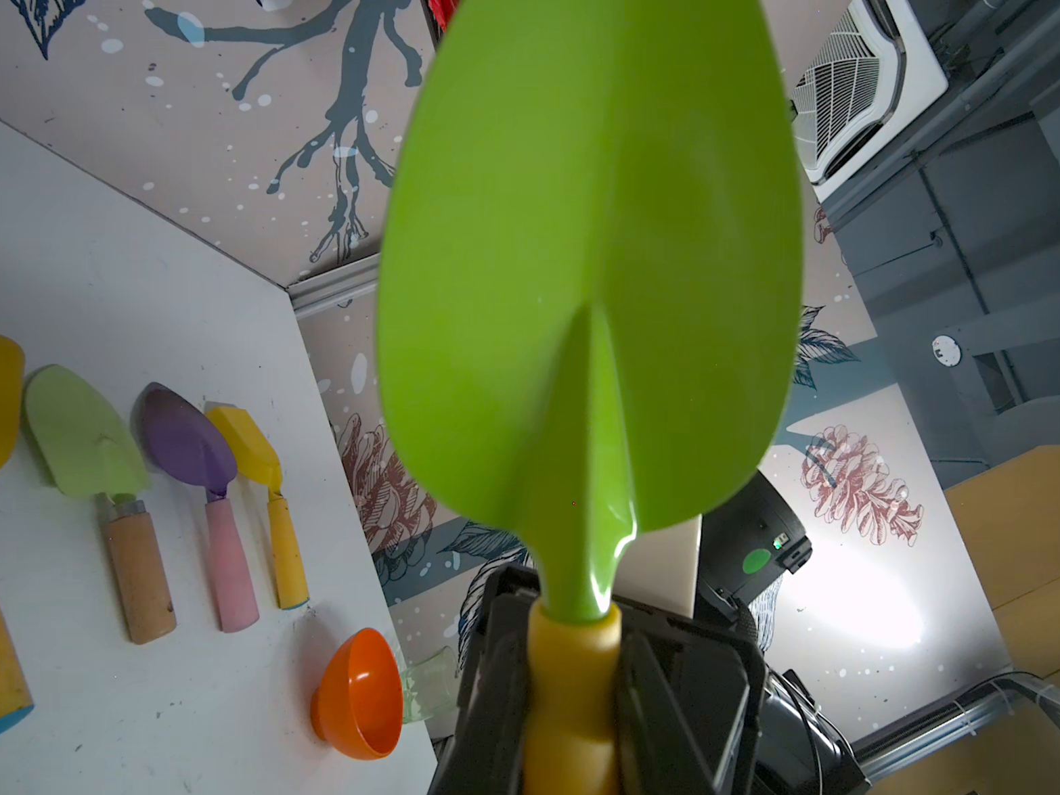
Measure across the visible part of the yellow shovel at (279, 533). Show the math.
Physical span ≈ 20.0 cm
Edge pixels: (231, 407), (305, 602)
Span in the image = √((305 - 231)² + (602 - 407)²) = 209 px
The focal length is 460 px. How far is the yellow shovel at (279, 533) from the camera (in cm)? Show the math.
Distance from the camera = focal length · physical span / span in the image = 460 · 20.0 / 209 = 44.0 cm
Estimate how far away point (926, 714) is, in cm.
77.3
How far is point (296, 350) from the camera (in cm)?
68.4
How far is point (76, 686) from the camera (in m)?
0.262
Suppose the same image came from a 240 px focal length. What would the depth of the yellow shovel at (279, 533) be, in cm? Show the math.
Distance from the camera = focal length · physical span / span in the image = 240 · 20.0 / 209 = 23.0 cm
